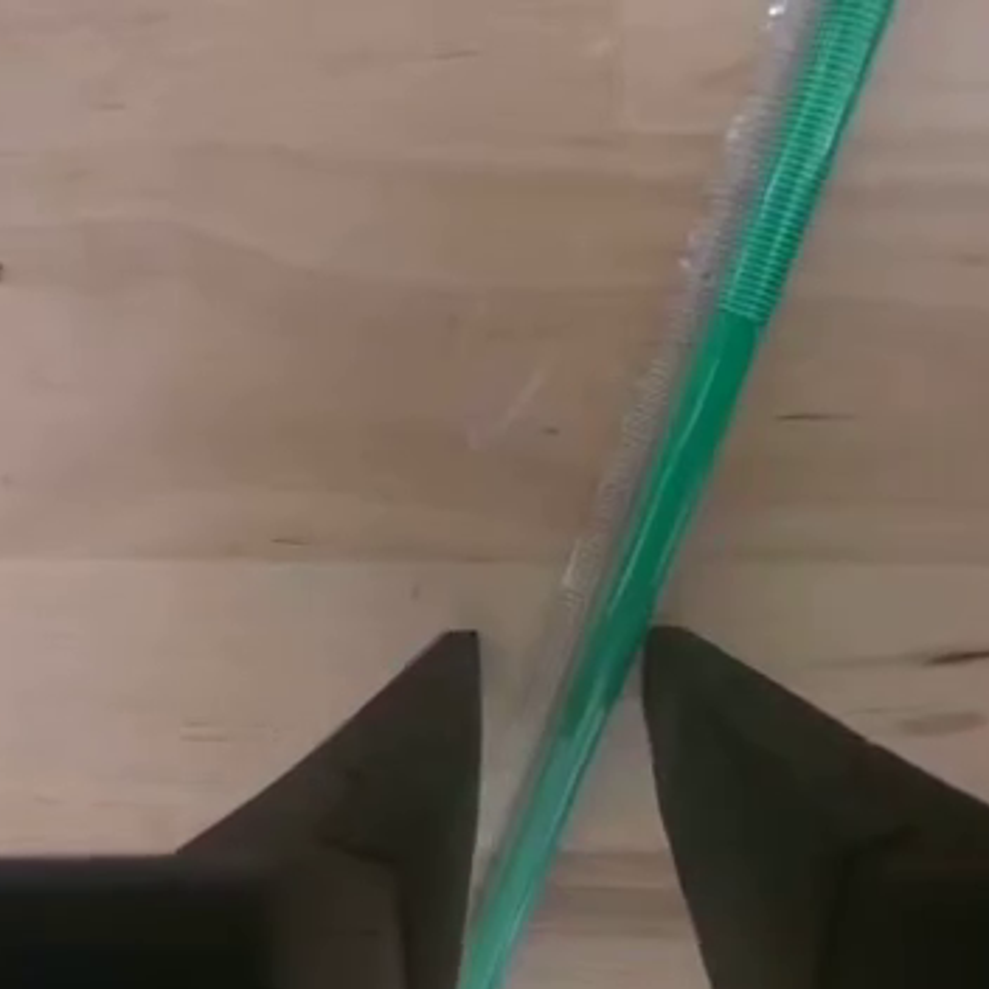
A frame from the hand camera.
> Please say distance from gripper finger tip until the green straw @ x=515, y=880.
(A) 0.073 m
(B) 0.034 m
(B)
